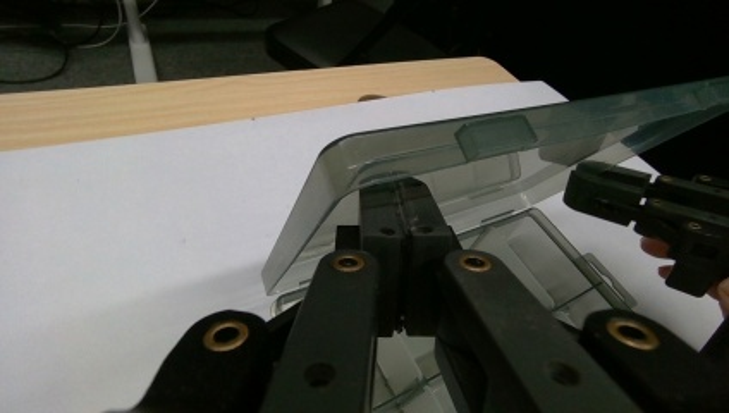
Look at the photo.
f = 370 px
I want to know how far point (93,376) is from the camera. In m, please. 0.182 m
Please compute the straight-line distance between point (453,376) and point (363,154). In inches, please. 2.0 in
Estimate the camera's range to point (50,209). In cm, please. 23.4 cm
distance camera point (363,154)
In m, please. 0.087 m
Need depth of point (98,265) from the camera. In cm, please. 21.7 cm
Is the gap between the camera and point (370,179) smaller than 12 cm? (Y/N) Y
